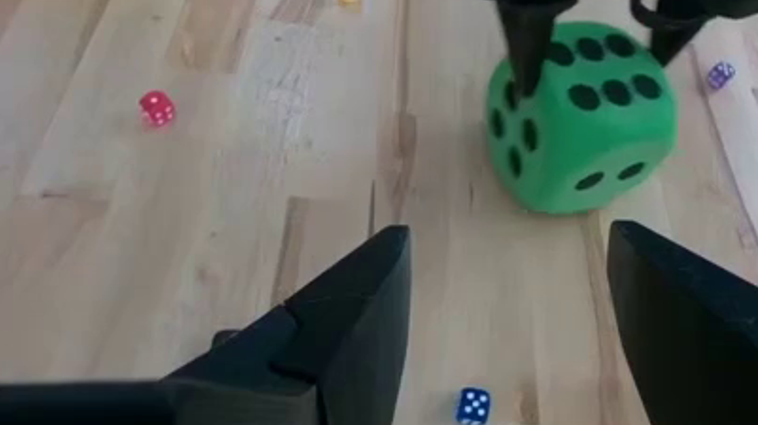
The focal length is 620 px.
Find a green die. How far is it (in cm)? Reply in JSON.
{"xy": [583, 136], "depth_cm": 29.4}
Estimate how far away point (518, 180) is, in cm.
33.2
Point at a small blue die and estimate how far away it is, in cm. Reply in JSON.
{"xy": [473, 399], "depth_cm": 27.7}
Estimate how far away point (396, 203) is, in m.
0.34
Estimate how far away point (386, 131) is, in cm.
36.5
